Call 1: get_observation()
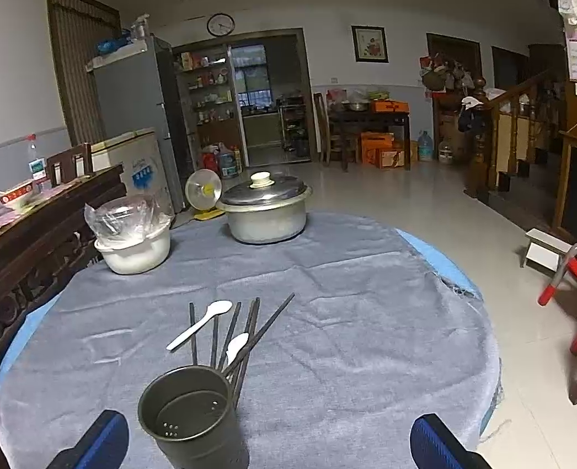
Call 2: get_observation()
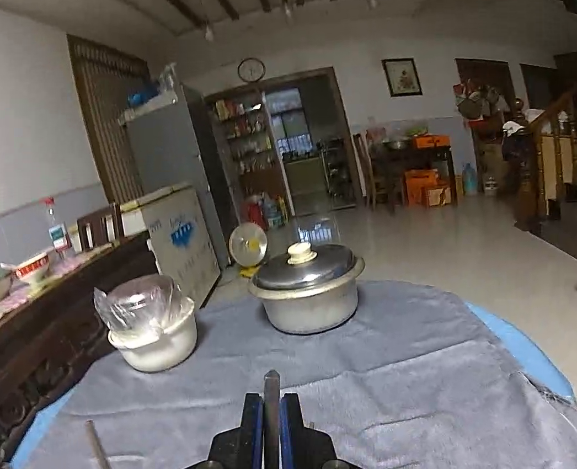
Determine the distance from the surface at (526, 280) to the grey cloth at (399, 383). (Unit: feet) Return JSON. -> {"value_ft": 6.3}
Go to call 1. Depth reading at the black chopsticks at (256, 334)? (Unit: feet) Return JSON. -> {"value_ft": 1.5}
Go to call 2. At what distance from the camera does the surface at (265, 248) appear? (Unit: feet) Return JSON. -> {"value_ft": 9.4}
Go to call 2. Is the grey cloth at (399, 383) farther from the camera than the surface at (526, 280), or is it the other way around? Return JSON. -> {"value": "surface at (526, 280)"}
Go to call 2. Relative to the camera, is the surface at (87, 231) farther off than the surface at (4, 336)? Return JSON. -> {"value": true}
